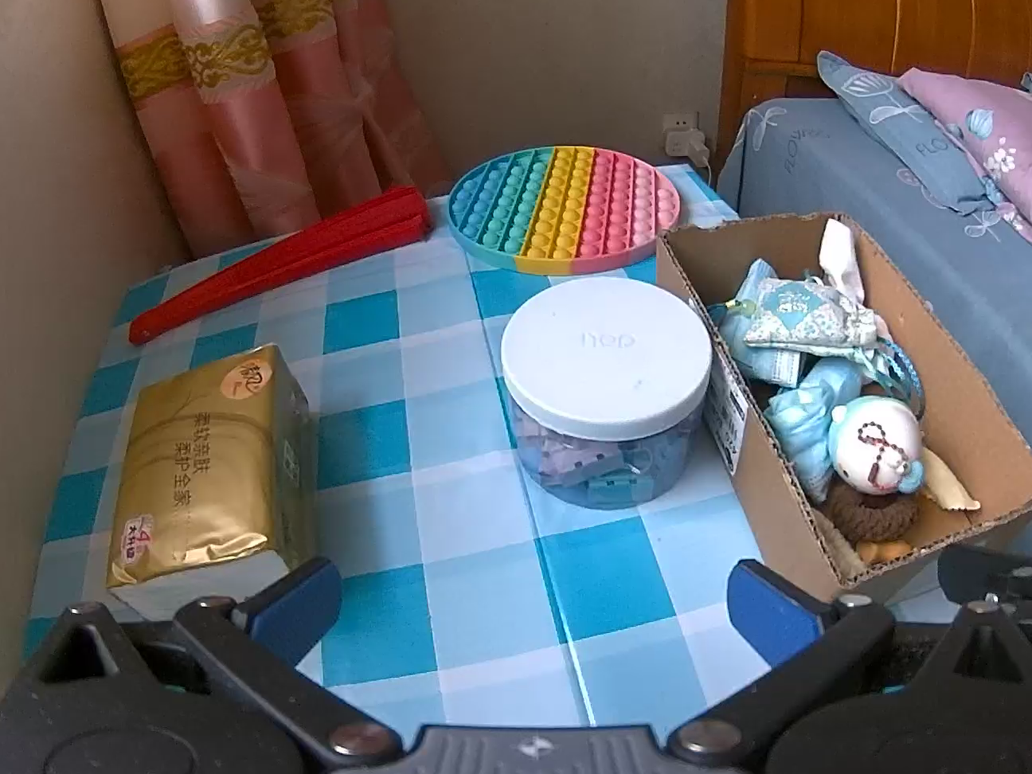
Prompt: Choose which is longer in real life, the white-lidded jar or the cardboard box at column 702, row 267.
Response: The cardboard box.

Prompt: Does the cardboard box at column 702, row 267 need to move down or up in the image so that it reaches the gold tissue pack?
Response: Down.

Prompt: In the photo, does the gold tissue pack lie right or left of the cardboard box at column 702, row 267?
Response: Left.

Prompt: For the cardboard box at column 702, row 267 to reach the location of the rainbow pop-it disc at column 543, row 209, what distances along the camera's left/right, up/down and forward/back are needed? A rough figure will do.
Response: Left by 98 mm, up by 78 mm, forward by 113 mm.

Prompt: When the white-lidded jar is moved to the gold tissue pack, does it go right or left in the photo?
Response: Left.

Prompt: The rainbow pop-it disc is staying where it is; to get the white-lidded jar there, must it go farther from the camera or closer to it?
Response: Farther.

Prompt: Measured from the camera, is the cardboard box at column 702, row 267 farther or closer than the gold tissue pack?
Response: Farther.

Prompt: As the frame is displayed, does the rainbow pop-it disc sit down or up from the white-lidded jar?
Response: Up.

